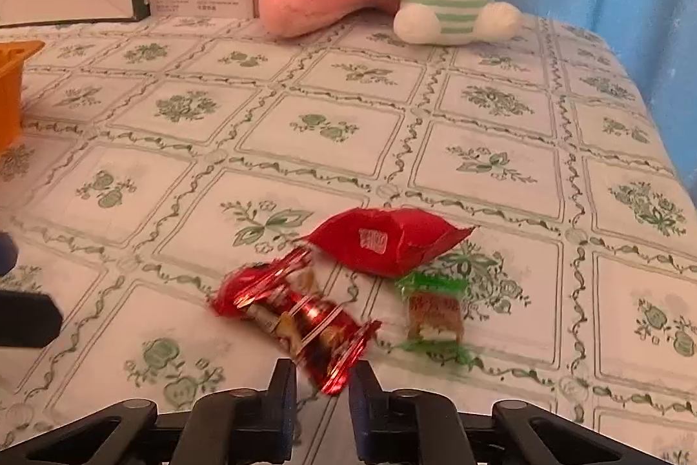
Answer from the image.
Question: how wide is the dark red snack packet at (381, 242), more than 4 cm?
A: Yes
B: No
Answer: B

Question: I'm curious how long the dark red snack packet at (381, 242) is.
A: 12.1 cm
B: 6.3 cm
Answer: B

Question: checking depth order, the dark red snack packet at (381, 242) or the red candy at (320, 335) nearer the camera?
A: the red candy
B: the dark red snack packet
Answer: A

